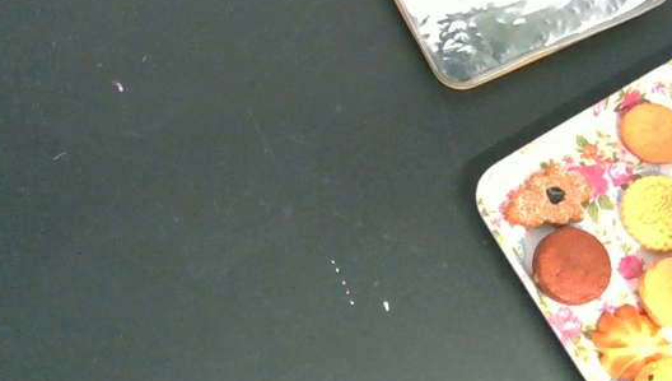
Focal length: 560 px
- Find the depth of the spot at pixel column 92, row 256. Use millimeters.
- 347 mm
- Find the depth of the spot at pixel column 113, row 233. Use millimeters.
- 350 mm
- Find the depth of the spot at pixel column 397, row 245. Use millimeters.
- 342 mm
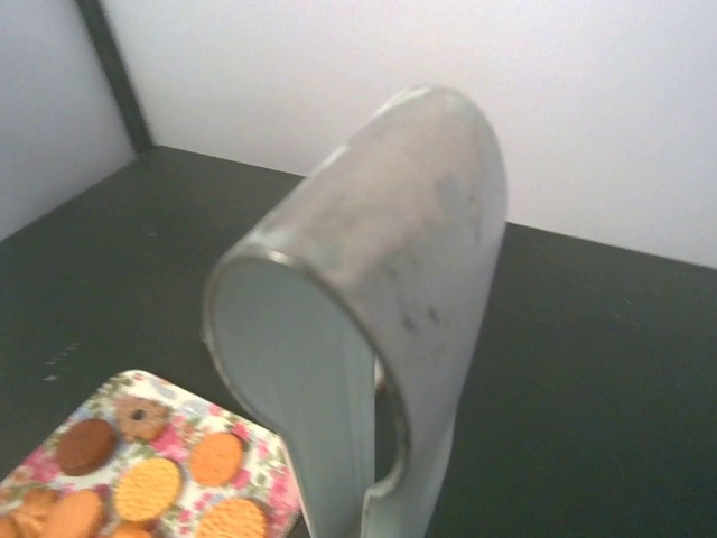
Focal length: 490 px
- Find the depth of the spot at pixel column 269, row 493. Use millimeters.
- 349 mm
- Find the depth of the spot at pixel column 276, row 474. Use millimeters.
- 359 mm
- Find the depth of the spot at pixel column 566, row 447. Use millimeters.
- 361 mm
